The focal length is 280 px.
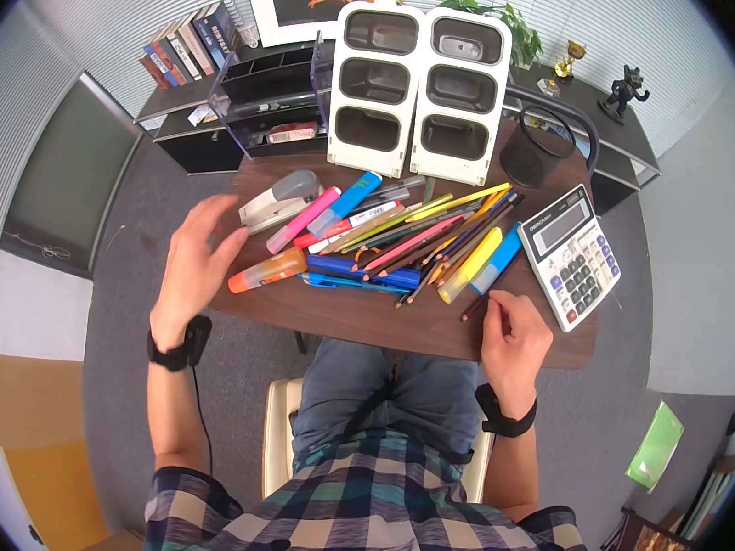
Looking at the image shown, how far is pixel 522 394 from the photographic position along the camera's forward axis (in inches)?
10.63

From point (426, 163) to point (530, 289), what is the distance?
0.216 metres

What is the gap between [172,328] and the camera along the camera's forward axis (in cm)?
23.8

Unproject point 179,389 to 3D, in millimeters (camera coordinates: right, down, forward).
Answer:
(-217, 134, 256)

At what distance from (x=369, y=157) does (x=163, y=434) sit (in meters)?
0.448

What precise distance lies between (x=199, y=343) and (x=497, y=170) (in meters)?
0.475

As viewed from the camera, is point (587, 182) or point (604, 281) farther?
point (587, 182)

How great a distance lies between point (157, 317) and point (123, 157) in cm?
212.7

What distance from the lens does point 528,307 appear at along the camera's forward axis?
10.71 inches

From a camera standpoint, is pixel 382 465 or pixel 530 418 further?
pixel 382 465

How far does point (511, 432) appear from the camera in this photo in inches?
10.74

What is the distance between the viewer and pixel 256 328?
1.101 m

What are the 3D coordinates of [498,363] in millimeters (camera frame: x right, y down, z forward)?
(144, 95, 274)

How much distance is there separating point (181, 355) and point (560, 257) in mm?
494

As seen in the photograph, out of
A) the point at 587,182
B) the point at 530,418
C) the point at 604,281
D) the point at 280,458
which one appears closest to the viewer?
the point at 530,418

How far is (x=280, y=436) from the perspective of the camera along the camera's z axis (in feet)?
1.873

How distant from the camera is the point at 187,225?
0.825 feet

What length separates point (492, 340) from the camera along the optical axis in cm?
28.6

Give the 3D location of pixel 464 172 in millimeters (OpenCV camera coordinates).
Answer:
(130, -136, 342)

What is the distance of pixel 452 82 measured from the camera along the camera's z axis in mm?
335

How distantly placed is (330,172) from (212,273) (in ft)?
0.678

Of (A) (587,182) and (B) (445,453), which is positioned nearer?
(A) (587,182)

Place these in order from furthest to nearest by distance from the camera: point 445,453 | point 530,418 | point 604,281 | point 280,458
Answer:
point 280,458 > point 445,453 > point 604,281 > point 530,418
